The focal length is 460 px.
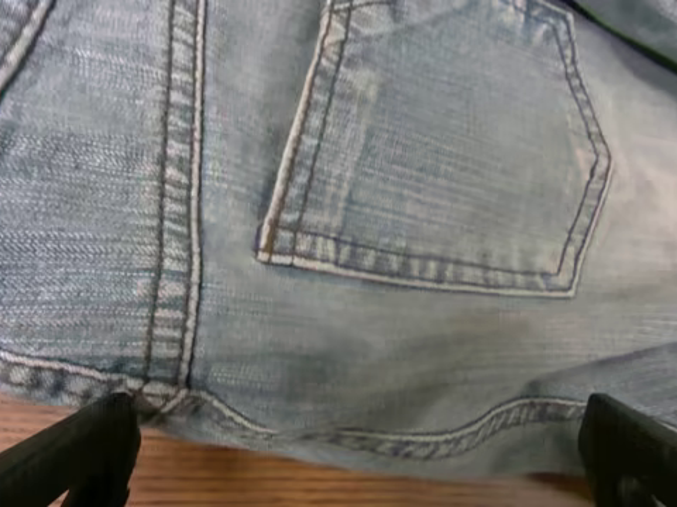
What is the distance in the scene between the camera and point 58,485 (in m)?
0.074

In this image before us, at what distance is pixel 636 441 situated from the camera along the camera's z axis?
7.4cm

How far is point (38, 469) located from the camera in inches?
2.74

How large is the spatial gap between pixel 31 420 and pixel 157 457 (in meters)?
0.033

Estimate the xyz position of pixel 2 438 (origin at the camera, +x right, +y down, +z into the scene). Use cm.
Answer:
(-8.6, 4.8, 12.1)

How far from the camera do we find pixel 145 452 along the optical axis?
129 millimetres

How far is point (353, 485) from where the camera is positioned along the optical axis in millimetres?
141

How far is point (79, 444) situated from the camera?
79 mm

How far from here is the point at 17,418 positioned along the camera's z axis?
123mm

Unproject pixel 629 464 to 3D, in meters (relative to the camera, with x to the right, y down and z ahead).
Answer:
(0.051, 0.037, 0.076)

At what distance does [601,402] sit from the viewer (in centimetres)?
8.6

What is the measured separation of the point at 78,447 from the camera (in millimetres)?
79

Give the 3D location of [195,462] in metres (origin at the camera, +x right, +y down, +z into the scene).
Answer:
(-0.040, 0.059, 0.131)
